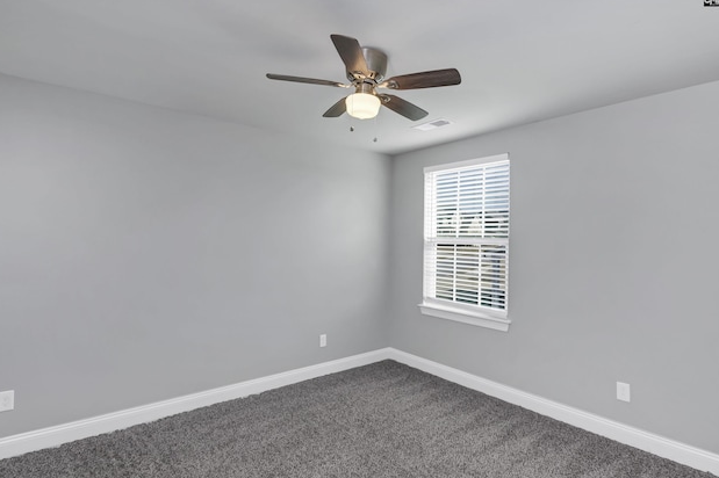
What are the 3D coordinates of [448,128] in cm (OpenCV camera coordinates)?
(79, -98, 350)

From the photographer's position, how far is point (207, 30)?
1.93 metres

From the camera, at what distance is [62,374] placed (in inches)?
105

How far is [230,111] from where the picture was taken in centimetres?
318

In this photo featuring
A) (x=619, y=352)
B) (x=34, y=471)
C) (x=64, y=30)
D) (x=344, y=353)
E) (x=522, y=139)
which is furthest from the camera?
(x=344, y=353)

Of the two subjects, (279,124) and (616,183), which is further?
(279,124)

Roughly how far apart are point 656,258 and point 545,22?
1825 millimetres

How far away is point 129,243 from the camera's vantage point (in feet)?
9.67

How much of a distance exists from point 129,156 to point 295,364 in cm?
236

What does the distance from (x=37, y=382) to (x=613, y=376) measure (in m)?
3.98

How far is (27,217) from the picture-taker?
8.41 ft

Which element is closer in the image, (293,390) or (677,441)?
(677,441)

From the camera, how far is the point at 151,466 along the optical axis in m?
2.42

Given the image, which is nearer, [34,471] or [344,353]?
[34,471]

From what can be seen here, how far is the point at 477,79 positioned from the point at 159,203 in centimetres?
249

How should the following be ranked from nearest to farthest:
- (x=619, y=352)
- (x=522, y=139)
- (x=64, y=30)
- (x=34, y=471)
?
1. (x=64, y=30)
2. (x=34, y=471)
3. (x=619, y=352)
4. (x=522, y=139)

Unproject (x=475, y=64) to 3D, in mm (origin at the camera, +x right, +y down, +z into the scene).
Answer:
(665, -1001, 2281)

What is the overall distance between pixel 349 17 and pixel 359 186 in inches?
104

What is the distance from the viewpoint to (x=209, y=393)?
10.9 ft

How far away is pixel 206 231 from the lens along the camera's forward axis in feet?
10.9

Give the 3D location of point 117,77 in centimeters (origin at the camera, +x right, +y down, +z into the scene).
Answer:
(-155, -104, 252)

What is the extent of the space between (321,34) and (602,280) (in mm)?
2581

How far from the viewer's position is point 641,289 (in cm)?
276
